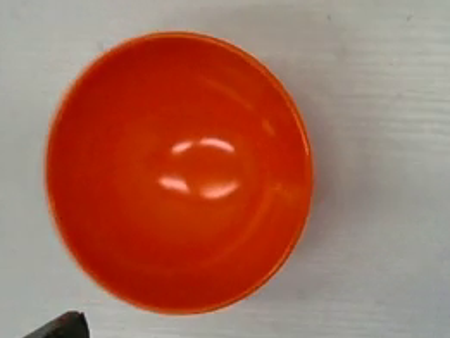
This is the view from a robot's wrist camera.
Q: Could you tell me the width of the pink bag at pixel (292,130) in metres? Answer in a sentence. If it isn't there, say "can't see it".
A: can't see it
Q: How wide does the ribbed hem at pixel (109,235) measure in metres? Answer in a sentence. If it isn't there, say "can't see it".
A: can't see it
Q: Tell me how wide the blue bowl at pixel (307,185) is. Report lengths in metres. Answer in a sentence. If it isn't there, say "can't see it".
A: can't see it
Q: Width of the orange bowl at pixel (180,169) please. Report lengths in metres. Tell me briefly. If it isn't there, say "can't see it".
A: Close to 0.112 m.
